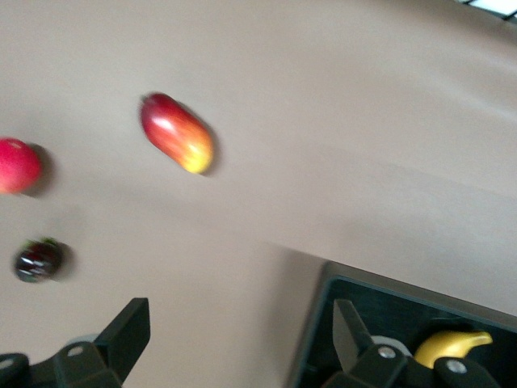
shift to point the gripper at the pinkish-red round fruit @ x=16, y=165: left: 325 mm; up: 83 mm
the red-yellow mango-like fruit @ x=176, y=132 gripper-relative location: left: 98 mm; up: 124 mm; forward: 245 mm
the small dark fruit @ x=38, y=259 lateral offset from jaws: left: 306 mm
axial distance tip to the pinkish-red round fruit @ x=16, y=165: 268 mm
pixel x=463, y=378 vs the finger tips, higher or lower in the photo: lower
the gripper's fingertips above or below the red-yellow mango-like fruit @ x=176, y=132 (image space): below
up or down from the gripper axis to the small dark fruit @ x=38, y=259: down
